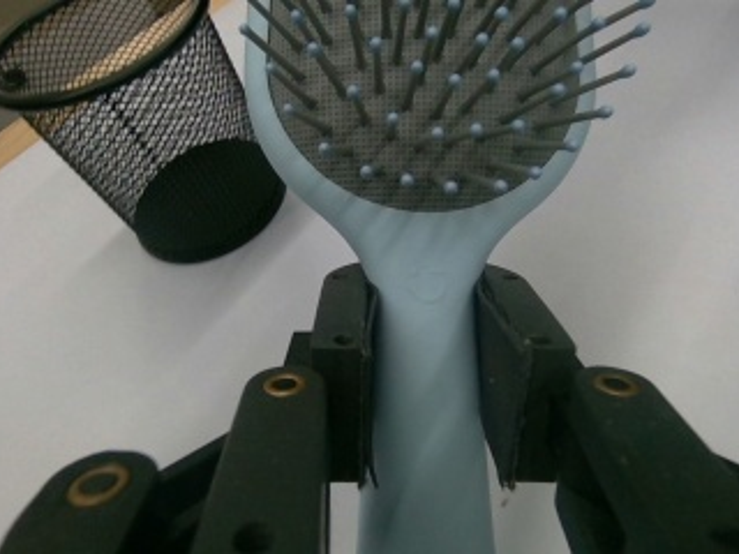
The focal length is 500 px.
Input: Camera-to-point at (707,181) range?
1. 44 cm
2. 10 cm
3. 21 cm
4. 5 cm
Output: 3
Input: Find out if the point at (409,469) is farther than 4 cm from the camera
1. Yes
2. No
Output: 1
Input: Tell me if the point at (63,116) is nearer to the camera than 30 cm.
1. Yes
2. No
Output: 1
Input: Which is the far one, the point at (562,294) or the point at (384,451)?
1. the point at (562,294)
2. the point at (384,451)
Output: 1
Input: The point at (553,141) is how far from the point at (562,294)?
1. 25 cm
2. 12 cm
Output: 2
